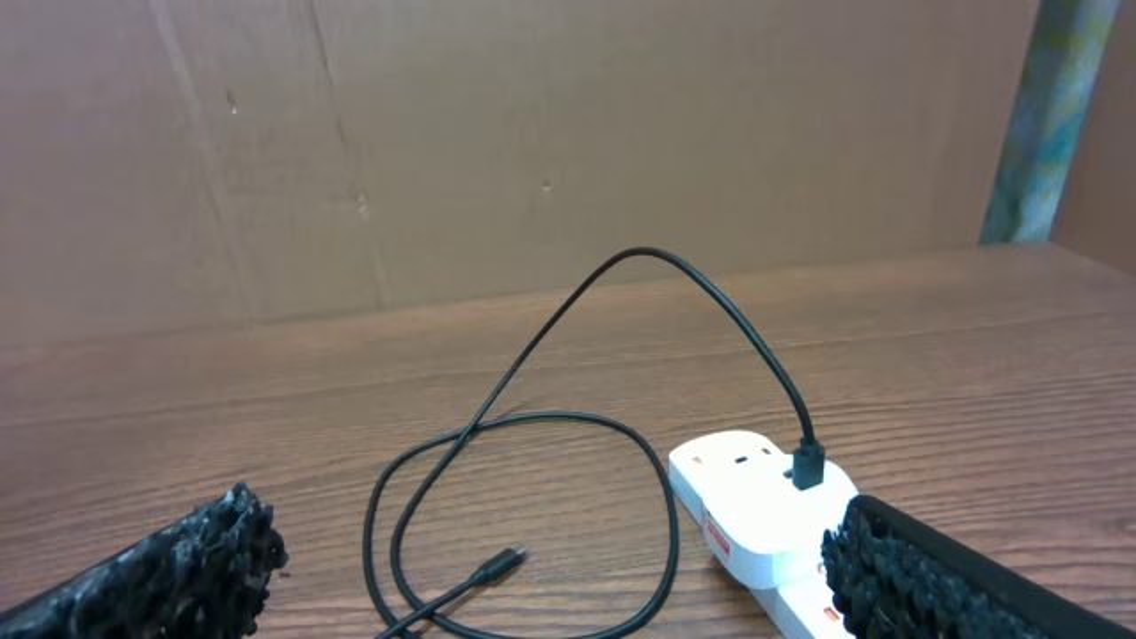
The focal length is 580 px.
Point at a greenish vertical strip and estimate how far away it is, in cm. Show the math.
Pixel: (1039, 103)
Endpoints: (1014, 110), (1079, 130)
Apparent span = sqrt((1079 - 1014)^2 + (130 - 110)^2) = 68 px
True span: about 6.8 cm
Depth = focal length * true span / apparent span = 580 * 6.8 / 68 = 58.0 cm
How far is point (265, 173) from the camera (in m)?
0.582
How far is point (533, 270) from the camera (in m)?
0.638
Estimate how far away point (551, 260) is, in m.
0.634
